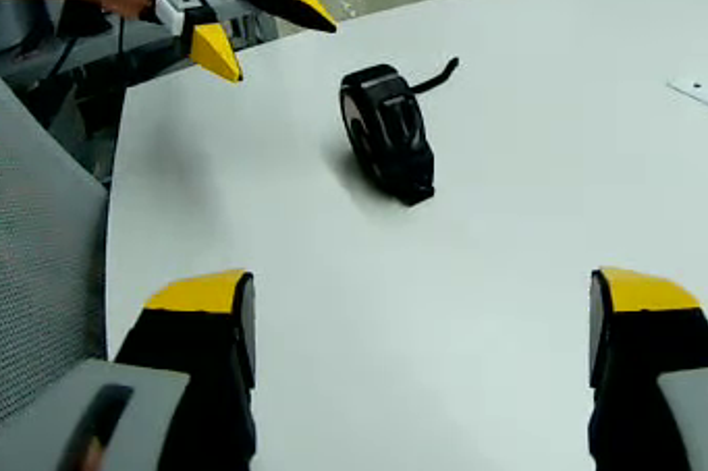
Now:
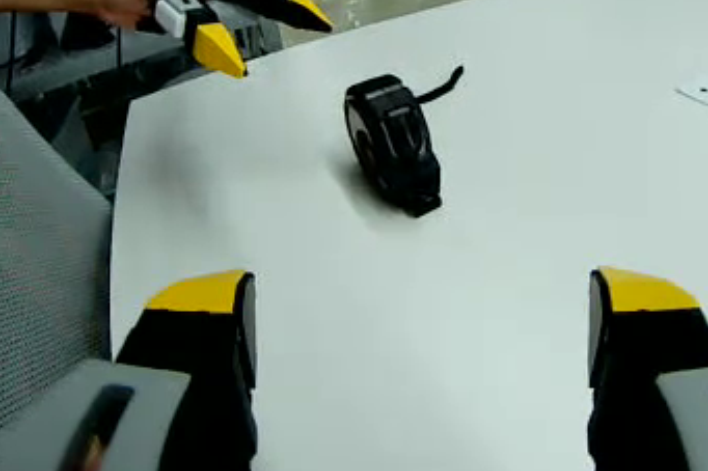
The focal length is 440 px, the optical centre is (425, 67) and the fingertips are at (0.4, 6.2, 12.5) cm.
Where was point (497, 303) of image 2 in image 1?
[489, 294]
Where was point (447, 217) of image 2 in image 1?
[440, 209]
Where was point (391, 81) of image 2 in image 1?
[386, 71]
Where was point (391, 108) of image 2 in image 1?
[386, 97]
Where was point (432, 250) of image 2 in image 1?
[427, 241]
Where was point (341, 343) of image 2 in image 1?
[333, 332]
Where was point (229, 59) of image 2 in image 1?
[225, 63]
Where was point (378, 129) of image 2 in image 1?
[374, 118]
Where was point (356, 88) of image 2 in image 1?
[351, 77]
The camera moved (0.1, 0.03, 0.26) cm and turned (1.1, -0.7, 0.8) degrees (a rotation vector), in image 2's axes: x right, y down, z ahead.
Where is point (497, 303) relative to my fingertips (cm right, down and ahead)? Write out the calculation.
Same point in image 1: (489, 294)
Lens distortion: too large to triangulate
Depth ≈ 24.0 cm
Right of the camera ≈ 4.4 cm
Down from the camera ≈ 14.5 cm
Offset = (right, down, depth) − fingertips = (4.4, 14.5, 24.0) − (0.4, 6.2, 12.5) = (4.0, 8.3, 11.5) cm
Between the fingers? no
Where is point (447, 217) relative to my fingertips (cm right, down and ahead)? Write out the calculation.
Same point in image 1: (440, 209)
Lens distortion: small
Without the rotation = (440, 209) rotated by (-1.1, 0.7, -0.8) degrees = (448, 218)
Shift in x = 448 − 447 = 1 px, too small to triangulate
Depth ≈ 31.7 cm
Right of the camera ≈ 1.6 cm
Down from the camera ≈ 11.3 cm
Offset = (right, down, depth) − fingertips = (1.6, 11.3, 31.7) − (0.4, 6.2, 12.5) = (1.2, 5.1, 19.2) cm
Between the fingers? no
